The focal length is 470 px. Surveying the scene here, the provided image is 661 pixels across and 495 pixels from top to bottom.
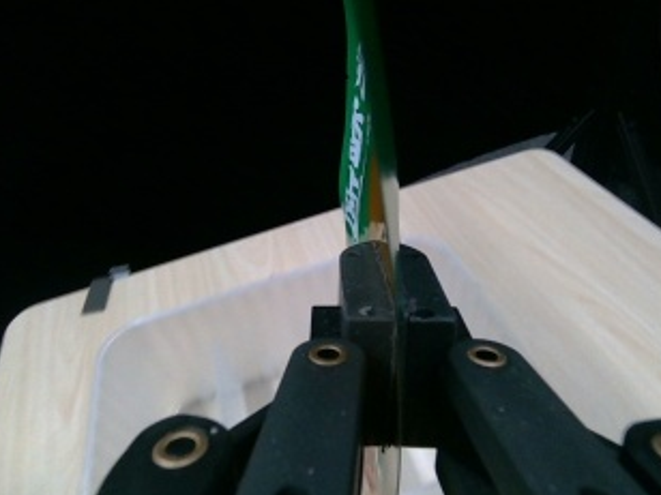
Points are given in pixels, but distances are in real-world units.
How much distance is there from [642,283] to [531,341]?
0.115m

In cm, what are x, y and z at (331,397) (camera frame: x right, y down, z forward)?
(0.0, 2.0, 6.2)

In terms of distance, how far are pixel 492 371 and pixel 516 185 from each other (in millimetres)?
477

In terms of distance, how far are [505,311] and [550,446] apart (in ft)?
1.156

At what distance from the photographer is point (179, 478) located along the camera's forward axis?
5.2cm

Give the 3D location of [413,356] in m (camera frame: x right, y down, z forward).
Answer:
(0.013, 0.018, 0.075)

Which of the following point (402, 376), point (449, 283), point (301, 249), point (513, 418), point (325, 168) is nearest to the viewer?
point (513, 418)

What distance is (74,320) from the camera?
0.440 metres

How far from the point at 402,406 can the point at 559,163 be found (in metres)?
0.517

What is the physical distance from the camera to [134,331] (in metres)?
0.301

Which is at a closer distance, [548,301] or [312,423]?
[312,423]

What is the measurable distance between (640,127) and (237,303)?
1.342 meters

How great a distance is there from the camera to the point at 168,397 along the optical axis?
0.343 metres

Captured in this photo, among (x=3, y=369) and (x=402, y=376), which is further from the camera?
(x=3, y=369)

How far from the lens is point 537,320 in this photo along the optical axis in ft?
1.224

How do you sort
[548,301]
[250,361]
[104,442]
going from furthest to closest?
[548,301]
[250,361]
[104,442]

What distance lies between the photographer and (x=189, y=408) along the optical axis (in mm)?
353

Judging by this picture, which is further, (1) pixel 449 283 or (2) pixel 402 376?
(1) pixel 449 283

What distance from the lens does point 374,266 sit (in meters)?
0.098

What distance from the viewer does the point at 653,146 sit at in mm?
1234

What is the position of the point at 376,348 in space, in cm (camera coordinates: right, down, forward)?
(0.8, 1.7, 7.8)

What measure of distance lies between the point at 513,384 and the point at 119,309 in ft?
1.451

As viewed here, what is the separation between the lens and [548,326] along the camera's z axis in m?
0.367
